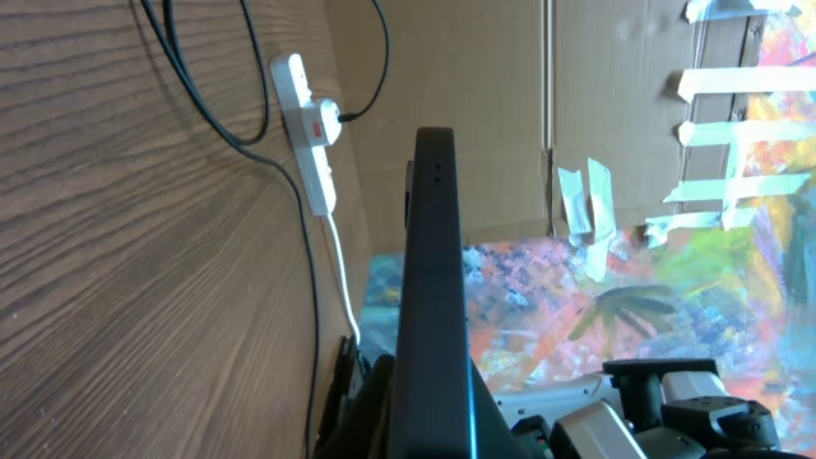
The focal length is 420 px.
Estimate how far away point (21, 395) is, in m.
0.16
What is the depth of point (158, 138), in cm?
26.2
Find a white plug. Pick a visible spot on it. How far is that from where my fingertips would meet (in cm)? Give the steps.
Where the fingertips would meet: at (405, 376), depth ≈ 9.5 cm
White plug: at (310, 115), depth ≈ 48.7 cm
Forward = object depth − fingertip depth = 48.7 − 9.5 = 39.2 cm
Right of the fingertips ≈ -11.5 cm
Down from the fingertips ≈ -16.9 cm
Total distance = √(forward² + right² + down²) = √(39.2² + (-11.5)² + (-16.9)²) = 44.2 cm
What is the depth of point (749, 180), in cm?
98.2
